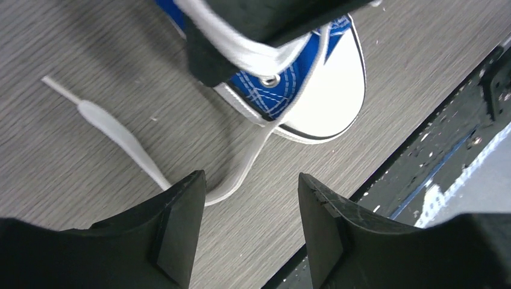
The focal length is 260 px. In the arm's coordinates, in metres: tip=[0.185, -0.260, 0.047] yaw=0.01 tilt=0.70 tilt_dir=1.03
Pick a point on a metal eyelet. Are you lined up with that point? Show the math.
Metal eyelet: pixel (270, 82)
Spot straight below the gripper: (229, 158)
Error right in the picture ≈ 0.007 m
Error up in the picture ≈ 0.053 m
Picture right, in the arm's axes = (cos(yaw), sin(yaw)) = (cos(0.01), sin(0.01)) = (1.000, 0.010)
Picture up, in the arm's axes = (-sin(yaw), cos(yaw)) = (-0.010, 1.000)
Move = error right × picture right + error up × picture up = 0.007 × (1.000, 0.010) + 0.053 × (-0.010, 1.000) = (0.006, 0.053) m
Goal = tip + move = (0.185, -0.260) + (0.006, 0.053) = (0.191, -0.207) m
Distance to move = √(0.006² + 0.053²) = 0.053 m
Lined up (within 0.02 m)? 0.053 ≥ 0.02, so no
